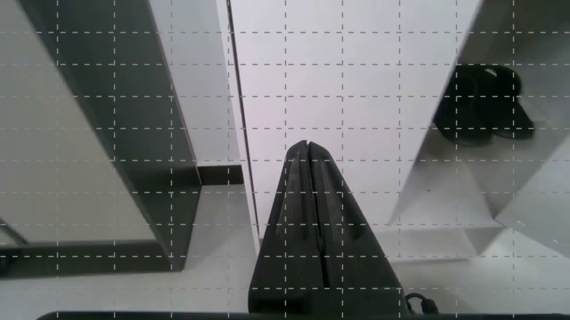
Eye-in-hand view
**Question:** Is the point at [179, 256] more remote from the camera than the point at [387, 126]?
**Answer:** Yep.

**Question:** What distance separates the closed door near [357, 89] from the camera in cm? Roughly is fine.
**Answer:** Maybe 33 cm.

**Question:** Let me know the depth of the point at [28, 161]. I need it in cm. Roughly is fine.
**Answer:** Somewhere near 39 cm.

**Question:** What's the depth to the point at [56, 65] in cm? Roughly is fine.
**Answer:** I'd estimate 30 cm.

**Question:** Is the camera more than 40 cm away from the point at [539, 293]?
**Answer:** Yep.

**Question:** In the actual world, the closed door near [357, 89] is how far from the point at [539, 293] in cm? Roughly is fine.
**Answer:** Approximately 63 cm.

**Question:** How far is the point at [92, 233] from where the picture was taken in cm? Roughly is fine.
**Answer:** Approximately 52 cm.

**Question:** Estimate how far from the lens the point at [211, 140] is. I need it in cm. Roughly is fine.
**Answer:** Depth: 73 cm.

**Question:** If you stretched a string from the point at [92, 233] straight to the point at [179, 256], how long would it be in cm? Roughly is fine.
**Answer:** About 18 cm, straight-line.

